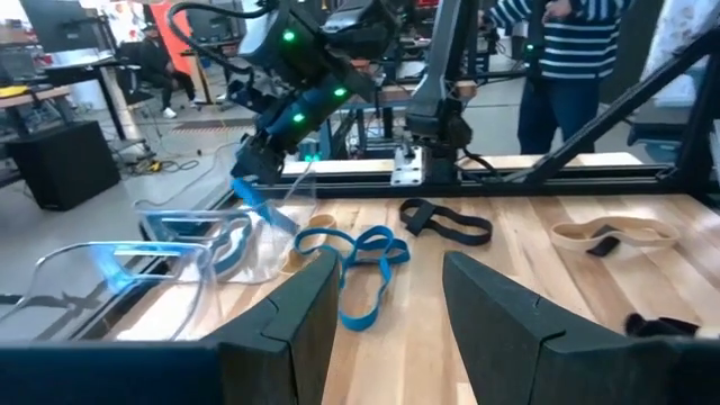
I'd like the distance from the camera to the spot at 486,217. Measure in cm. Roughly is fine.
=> 53 centimetres
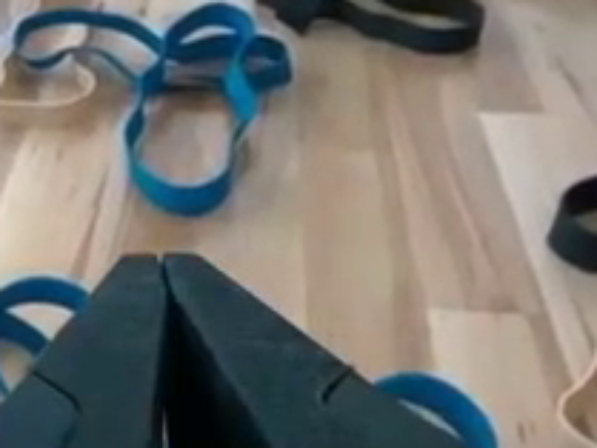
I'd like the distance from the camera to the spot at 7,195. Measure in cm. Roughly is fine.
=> 41 centimetres
